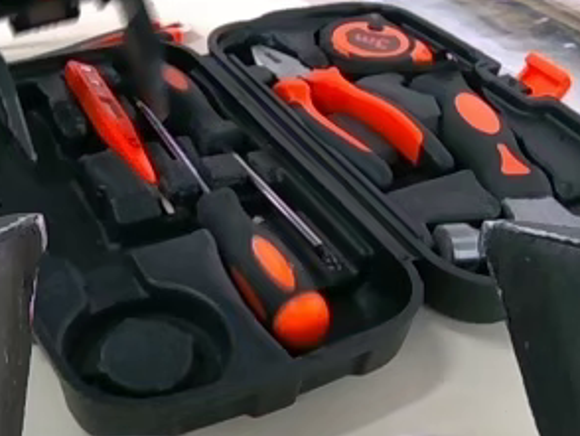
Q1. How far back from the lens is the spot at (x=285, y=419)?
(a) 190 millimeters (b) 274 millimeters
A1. b

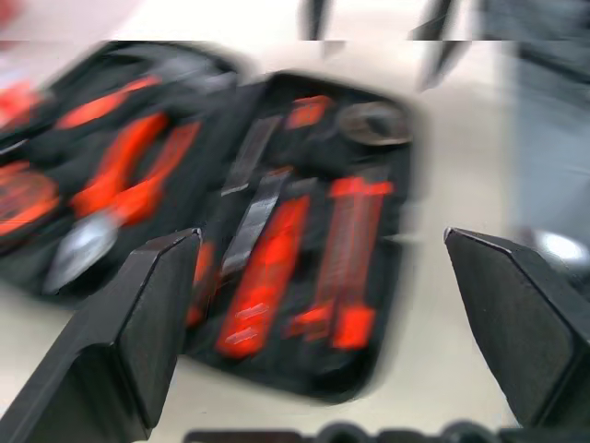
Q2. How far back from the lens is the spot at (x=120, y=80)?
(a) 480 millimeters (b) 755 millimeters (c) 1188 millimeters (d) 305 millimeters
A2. d

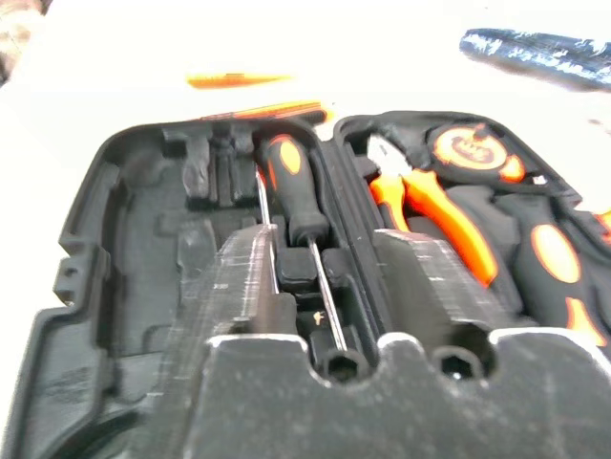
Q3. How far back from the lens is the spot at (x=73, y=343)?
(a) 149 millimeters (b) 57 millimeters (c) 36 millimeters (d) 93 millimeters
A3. a

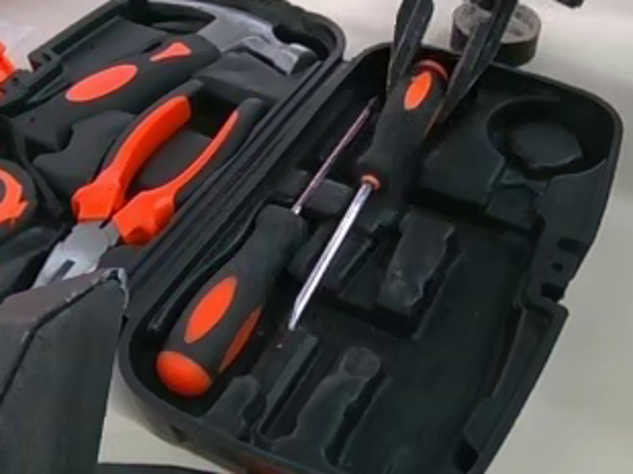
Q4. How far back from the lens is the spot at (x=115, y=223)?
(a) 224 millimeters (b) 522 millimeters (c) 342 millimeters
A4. c

